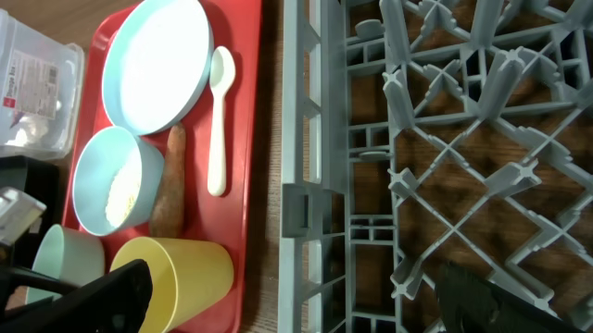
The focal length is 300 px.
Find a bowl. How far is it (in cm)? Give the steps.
Position in the image: (114, 146)
Edge pixels: (101, 235), (129, 132)
Span in pixels = sqrt((129 - 101)^2 + (235 - 132)^2) = 107 px
Real span ≈ 11.6 cm
Distance = focal length * real span / span in pixels = 300 * 11.6 / 107 = 32.5 cm
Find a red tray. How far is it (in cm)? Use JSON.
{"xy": [215, 214], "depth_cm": 30.6}
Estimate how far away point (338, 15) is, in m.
0.25
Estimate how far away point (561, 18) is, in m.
0.19
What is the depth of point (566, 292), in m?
0.18
